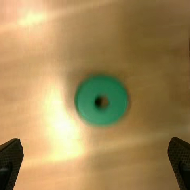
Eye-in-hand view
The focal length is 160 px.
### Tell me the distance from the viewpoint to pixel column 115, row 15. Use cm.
Depth: 16.3 cm.

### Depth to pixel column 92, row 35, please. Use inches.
Maybe 6.6 in.

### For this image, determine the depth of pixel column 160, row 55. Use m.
0.171 m.

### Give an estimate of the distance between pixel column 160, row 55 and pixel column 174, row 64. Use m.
They're about 0.018 m apart.

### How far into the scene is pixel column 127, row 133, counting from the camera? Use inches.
Pixel column 127, row 133 sits about 7.4 in away.

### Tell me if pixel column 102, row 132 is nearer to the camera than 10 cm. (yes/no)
No.

